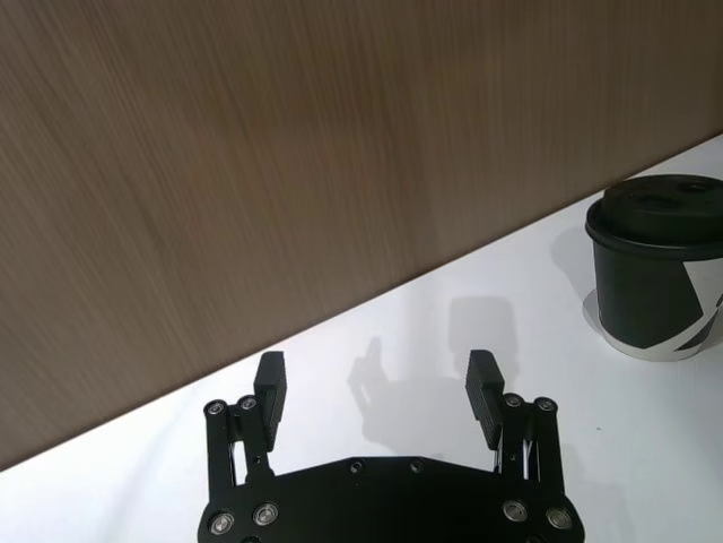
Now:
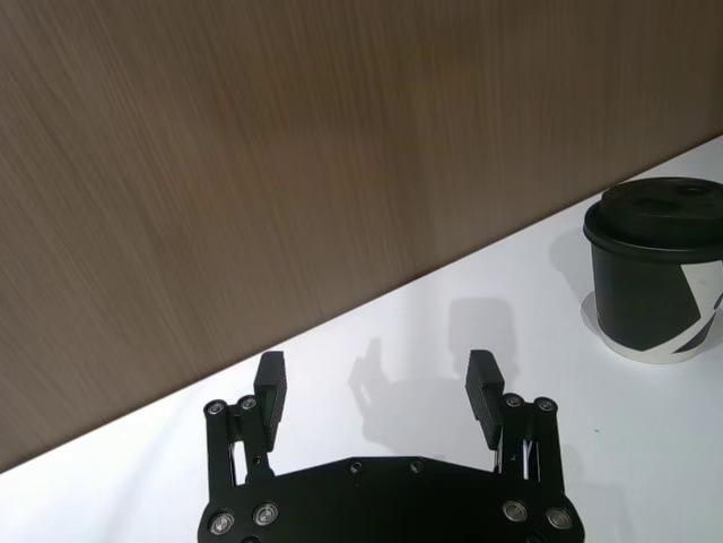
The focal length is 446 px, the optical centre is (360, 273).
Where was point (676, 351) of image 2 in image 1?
[677, 349]
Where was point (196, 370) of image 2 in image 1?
[196, 368]
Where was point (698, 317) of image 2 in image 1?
[700, 314]
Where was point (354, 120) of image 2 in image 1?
[354, 118]
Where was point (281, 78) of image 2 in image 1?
[282, 76]
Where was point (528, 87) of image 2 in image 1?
[529, 85]
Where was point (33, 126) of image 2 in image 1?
[33, 123]
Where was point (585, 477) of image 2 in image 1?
[586, 476]
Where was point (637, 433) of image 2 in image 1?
[638, 432]
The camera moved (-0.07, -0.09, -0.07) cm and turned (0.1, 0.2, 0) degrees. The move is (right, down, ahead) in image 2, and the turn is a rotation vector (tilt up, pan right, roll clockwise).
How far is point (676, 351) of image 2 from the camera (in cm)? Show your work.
Match in image 1: (677, 349)
Lens distortion: small
Corrected for the turn = (677, 349) rotated by (-0.1, -0.2, 0) degrees = (675, 350)
Shift in x = 675 - 676 = -1 px, too small to triangulate
Depth ~ 28.3 cm
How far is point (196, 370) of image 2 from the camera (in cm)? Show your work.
Match in image 1: (196, 368)
Lens distortion: small
Corrected for the turn = (196, 368) rotated by (-0.1, -0.2, 0) degrees = (194, 369)
Shift in x = 194 - 196 = -2 px, too small to triangulate
Depth ~ 37.9 cm
